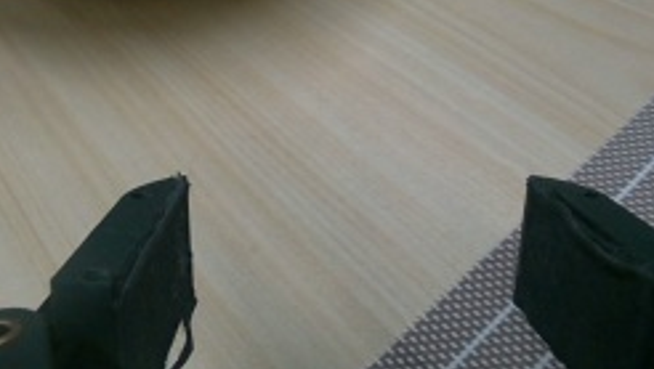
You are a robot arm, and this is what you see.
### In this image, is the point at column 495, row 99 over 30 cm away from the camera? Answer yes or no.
No

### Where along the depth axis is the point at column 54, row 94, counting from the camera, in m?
0.192 m

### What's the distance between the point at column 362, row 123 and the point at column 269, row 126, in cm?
2.8 cm

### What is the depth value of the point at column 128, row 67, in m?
0.197 m

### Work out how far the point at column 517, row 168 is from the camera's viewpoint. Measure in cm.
16.0 cm

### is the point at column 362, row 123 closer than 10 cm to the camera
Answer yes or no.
No

